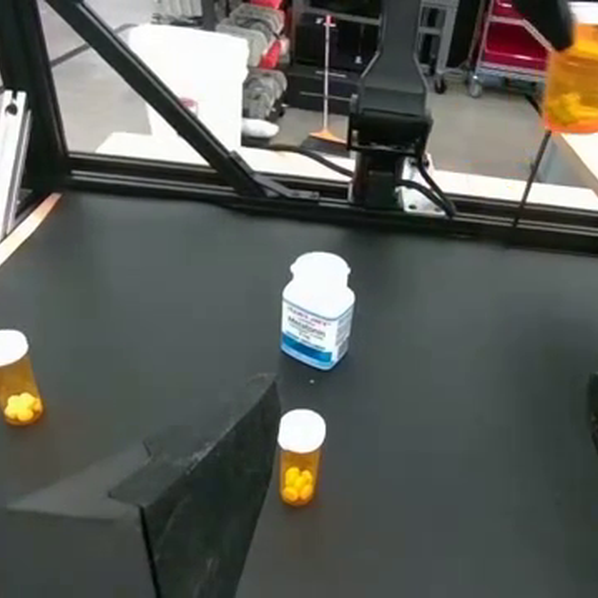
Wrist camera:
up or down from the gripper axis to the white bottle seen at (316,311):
down
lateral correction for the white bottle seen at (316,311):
left
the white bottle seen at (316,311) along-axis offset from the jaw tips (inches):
10.7
